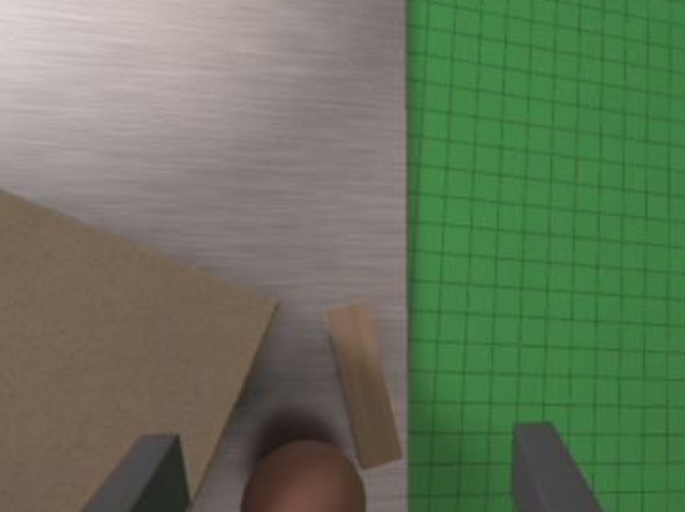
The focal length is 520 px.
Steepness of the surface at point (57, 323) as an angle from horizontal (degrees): 0 degrees
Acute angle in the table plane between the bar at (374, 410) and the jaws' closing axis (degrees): 78 degrees
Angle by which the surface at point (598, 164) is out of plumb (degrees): 90 degrees
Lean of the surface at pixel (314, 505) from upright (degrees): 68 degrees
